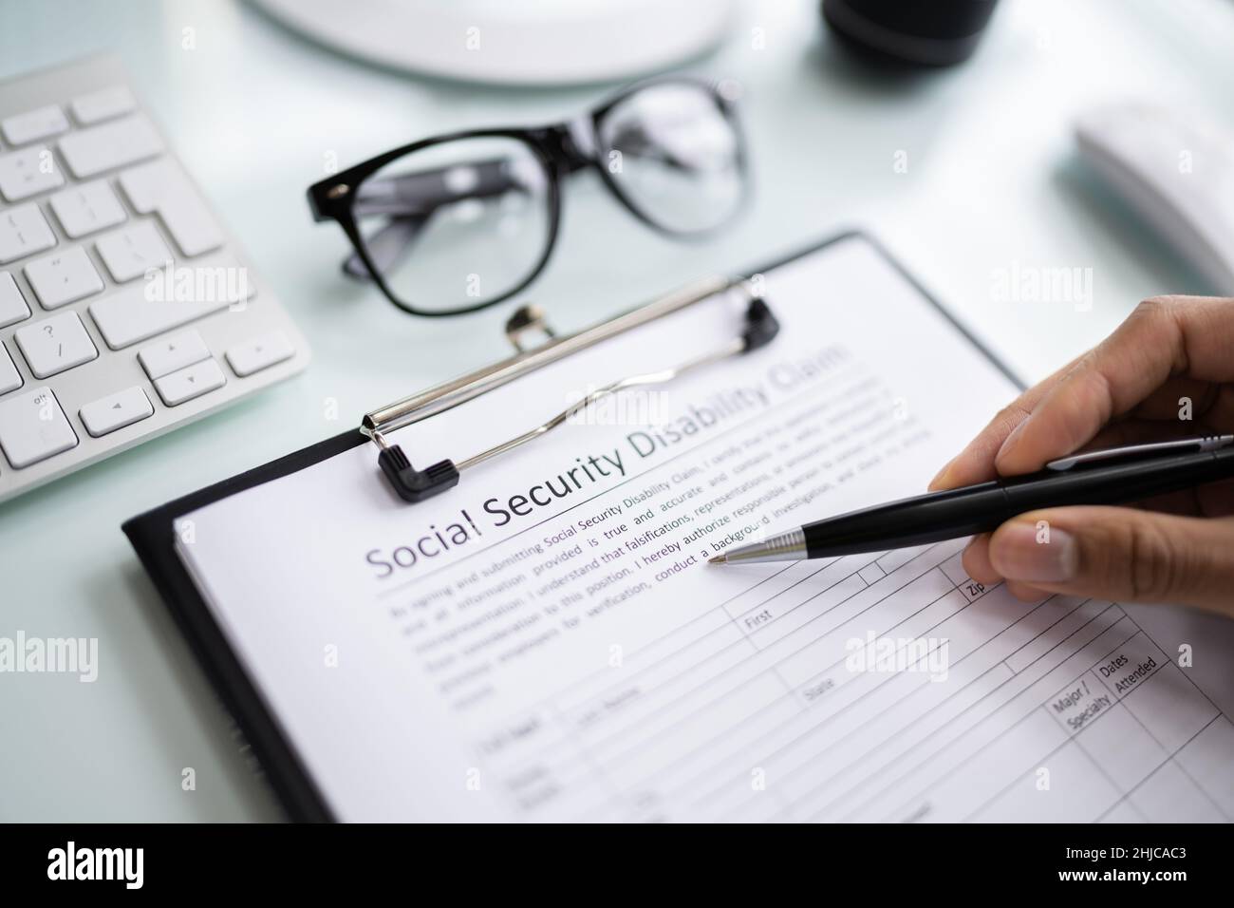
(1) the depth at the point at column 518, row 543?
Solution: 34.1 centimetres.
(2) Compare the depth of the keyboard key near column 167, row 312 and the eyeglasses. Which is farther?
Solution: The eyeglasses.
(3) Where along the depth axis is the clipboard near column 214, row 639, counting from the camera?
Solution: 31.8 centimetres.
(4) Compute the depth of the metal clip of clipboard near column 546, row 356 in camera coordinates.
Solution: 37.5 centimetres.
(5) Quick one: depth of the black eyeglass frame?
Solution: 42.9 centimetres.
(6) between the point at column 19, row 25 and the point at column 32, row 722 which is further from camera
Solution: The point at column 19, row 25.
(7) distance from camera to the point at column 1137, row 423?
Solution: 39.0 centimetres.
